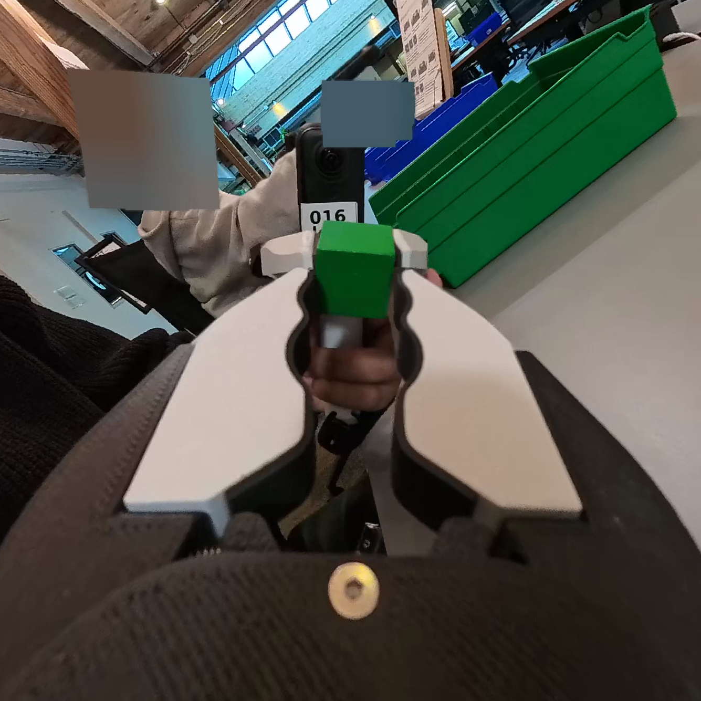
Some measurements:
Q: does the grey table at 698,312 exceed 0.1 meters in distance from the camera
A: yep
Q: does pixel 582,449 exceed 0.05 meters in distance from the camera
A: yep
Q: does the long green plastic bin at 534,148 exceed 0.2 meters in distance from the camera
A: yep
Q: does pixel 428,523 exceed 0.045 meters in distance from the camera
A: yep
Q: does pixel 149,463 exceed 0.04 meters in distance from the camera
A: yep
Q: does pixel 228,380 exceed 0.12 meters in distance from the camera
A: nope
